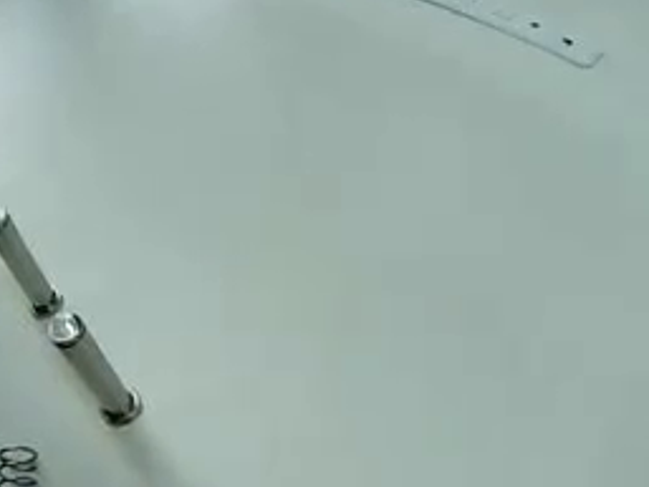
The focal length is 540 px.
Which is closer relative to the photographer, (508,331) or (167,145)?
(508,331)

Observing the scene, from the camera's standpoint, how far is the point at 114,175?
0.925 ft

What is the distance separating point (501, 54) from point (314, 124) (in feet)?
0.581

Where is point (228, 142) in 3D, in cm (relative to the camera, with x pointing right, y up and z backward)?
(-5.4, 5.8, -30.0)

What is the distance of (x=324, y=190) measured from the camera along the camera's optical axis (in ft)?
0.894

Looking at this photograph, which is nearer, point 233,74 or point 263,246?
point 263,246

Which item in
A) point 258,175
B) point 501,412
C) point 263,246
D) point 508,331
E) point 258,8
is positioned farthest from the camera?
point 258,8

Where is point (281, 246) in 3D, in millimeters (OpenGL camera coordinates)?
(-20, -1, -248)

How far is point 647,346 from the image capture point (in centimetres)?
21.1

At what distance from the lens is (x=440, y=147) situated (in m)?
0.298

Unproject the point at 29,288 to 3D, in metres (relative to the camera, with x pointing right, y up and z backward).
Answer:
(-0.127, -0.018, -0.204)

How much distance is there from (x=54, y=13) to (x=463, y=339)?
0.497 m

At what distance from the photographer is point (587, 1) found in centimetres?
48.6

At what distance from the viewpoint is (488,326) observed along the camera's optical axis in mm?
218

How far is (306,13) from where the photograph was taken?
1.385 feet

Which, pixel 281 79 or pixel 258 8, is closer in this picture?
pixel 281 79

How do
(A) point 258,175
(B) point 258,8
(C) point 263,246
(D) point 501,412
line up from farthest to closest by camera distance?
(B) point 258,8
(A) point 258,175
(C) point 263,246
(D) point 501,412

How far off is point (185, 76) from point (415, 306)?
0.235m

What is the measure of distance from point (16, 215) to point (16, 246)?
93 millimetres

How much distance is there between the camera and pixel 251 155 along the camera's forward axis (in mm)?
292

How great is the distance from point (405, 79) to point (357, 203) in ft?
0.419

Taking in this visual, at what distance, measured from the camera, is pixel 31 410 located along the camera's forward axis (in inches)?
7.34

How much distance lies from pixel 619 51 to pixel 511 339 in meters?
0.343
